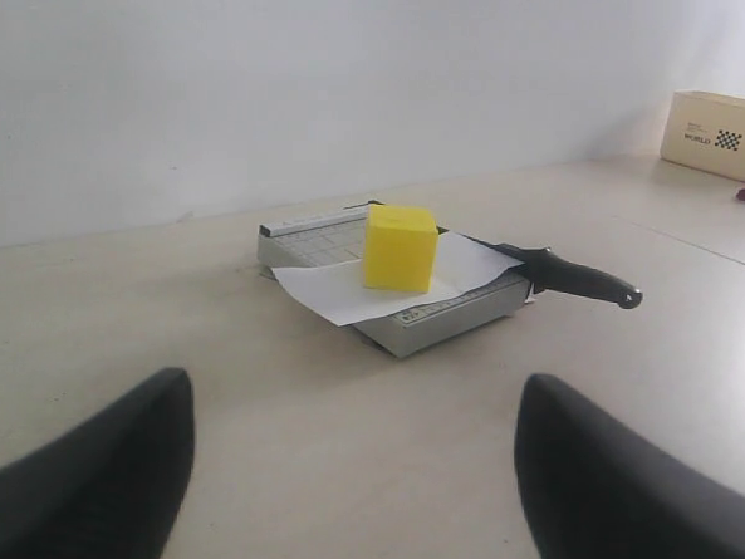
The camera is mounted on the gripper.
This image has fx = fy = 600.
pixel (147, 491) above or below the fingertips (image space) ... below
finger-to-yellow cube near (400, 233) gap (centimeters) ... 41.5
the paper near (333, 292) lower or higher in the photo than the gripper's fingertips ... higher
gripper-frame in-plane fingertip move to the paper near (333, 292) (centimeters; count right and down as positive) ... -1.7, 13.3
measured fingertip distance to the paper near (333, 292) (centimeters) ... 41.7
